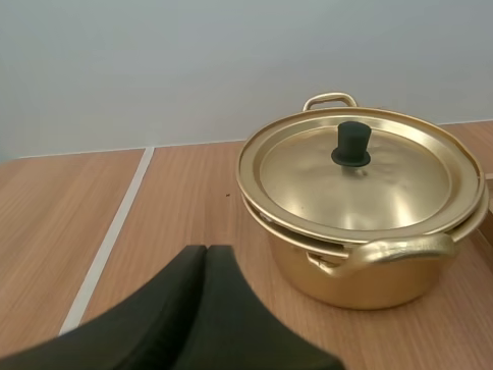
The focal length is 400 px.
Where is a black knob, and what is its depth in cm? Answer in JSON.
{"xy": [352, 144], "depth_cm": 26.9}
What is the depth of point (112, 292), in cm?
30.1
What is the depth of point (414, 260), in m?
0.187
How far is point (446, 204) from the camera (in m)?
0.245
